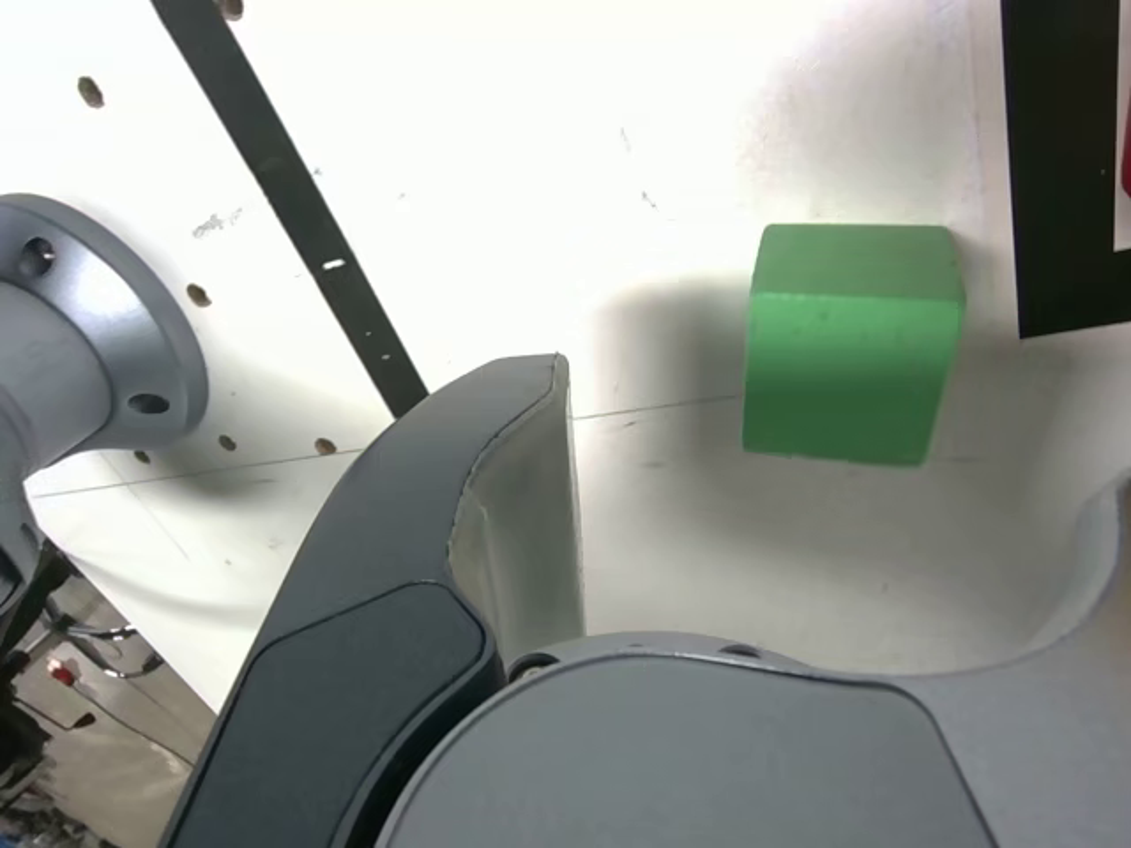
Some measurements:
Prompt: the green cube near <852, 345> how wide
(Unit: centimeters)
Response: ~3.9 cm

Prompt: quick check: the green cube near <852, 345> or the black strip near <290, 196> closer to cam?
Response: the green cube

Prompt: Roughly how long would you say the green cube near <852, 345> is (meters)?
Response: ~0.055 m

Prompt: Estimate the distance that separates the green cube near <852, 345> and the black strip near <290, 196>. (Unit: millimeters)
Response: ~164 mm

